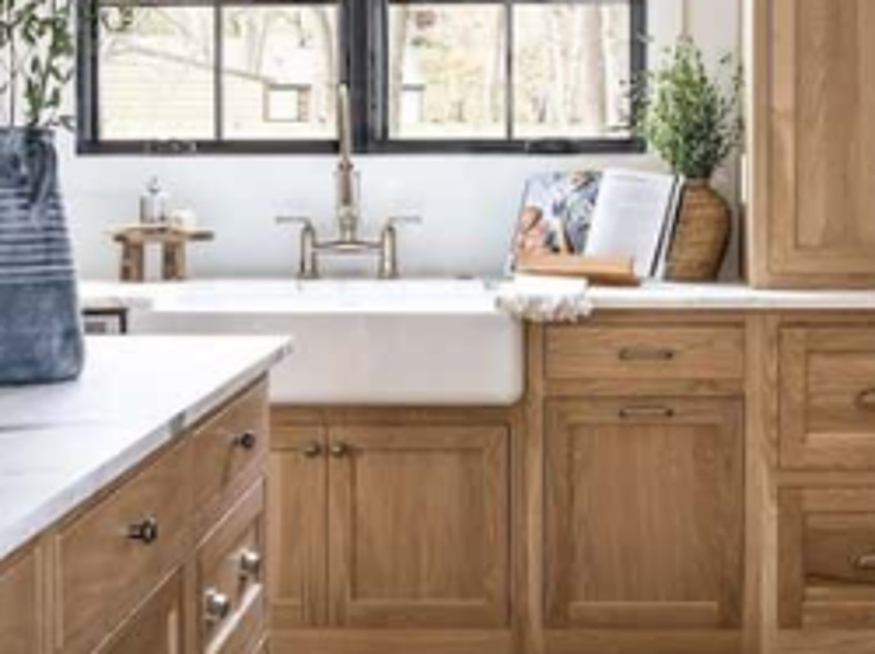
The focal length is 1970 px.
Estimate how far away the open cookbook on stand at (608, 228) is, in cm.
446.5
